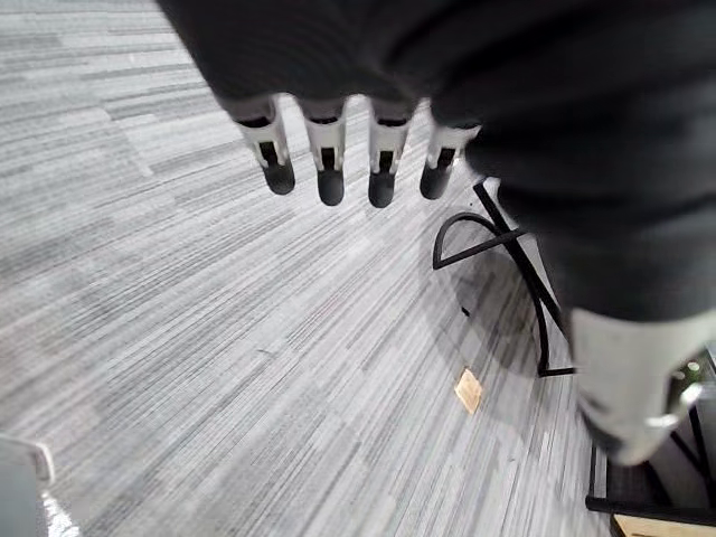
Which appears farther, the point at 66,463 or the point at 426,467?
the point at 426,467

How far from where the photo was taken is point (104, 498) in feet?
1.367

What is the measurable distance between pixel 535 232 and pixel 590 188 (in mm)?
19

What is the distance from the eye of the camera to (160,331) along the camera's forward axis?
20.30 inches

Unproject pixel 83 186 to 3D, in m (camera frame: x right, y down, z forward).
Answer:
(-0.427, -0.139, 0.506)

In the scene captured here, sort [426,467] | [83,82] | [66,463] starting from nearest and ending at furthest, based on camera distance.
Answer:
[66,463], [83,82], [426,467]

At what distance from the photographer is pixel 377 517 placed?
0.667 metres

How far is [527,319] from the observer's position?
1494 millimetres

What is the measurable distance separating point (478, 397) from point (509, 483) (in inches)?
10.11

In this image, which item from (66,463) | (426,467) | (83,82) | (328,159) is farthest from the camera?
(426,467)

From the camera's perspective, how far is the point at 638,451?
145mm

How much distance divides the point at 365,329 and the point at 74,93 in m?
0.680

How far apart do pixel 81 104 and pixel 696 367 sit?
777 mm

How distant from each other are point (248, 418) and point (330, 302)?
0.291 metres

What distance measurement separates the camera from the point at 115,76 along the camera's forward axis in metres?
0.594

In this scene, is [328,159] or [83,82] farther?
[83,82]

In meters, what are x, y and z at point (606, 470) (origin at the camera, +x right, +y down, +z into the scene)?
(1.052, 0.844, 1.490)

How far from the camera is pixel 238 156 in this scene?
71.7 cm

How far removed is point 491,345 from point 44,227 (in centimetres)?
119.2

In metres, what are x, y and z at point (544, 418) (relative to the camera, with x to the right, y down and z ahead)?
(0.670, 0.532, 1.289)

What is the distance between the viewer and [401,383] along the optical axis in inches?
32.65

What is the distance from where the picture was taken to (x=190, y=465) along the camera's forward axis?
0.488 metres

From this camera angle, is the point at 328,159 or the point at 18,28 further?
the point at 18,28
